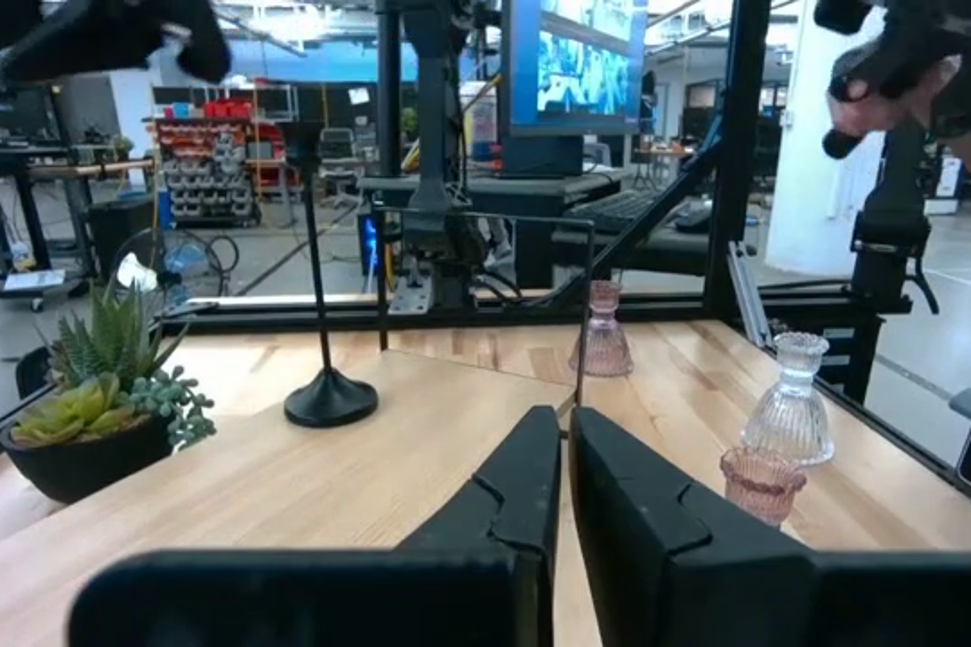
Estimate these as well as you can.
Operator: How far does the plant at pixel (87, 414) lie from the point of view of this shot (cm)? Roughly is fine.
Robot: Somewhere near 39cm.
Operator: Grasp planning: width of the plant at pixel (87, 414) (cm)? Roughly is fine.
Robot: I'd estimate 4cm.
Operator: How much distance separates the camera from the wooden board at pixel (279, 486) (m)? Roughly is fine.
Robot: About 0.36m.
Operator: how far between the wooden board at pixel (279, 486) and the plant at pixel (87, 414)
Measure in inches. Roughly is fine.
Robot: They're about 6in apart.
